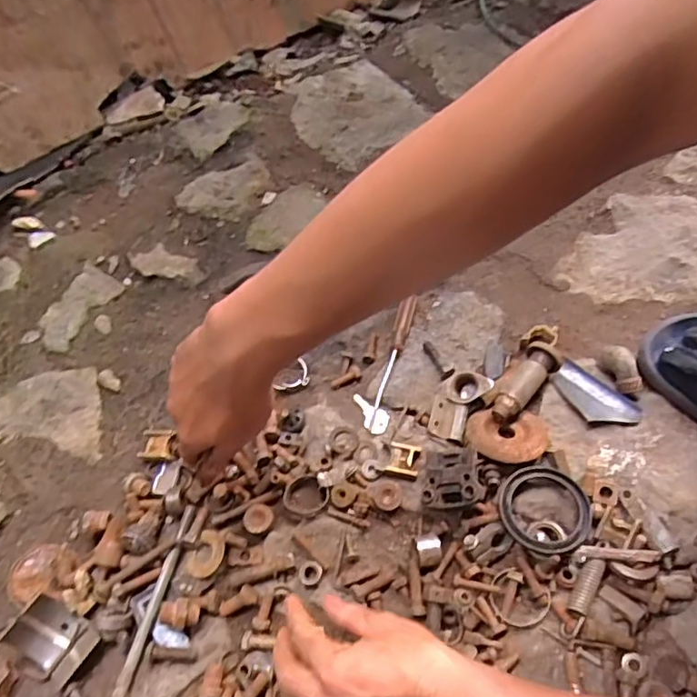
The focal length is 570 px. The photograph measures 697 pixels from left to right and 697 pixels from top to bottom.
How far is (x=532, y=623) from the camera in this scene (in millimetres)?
451

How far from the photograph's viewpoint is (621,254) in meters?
0.615

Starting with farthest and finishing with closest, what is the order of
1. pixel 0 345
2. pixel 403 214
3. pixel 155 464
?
pixel 0 345 > pixel 155 464 > pixel 403 214

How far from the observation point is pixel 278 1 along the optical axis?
86.3 cm

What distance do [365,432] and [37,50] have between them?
2.011 feet

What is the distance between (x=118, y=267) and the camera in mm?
660

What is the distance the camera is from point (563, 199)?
0.245m

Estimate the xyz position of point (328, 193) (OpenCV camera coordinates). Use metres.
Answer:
(-0.024, -0.187, 0.705)

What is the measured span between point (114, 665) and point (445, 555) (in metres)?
0.285

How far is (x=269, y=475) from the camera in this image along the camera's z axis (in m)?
0.518

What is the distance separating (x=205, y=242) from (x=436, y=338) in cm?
29.4

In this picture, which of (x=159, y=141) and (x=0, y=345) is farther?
(x=159, y=141)

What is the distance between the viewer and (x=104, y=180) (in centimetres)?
73.7

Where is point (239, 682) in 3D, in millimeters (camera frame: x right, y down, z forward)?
(-86, 262, 437)

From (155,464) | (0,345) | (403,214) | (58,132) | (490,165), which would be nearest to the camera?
(490,165)

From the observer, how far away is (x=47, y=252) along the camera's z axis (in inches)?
26.89

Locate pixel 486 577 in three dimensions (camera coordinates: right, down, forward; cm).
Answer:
(11.5, 19.1, 47.0)

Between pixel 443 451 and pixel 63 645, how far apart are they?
0.363 metres

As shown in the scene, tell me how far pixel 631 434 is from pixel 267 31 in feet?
2.485

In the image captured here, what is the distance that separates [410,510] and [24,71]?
68.5 centimetres

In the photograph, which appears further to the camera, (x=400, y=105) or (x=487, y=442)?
(x=400, y=105)

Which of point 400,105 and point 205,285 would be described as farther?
point 400,105

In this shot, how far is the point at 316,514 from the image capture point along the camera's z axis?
19.76 inches
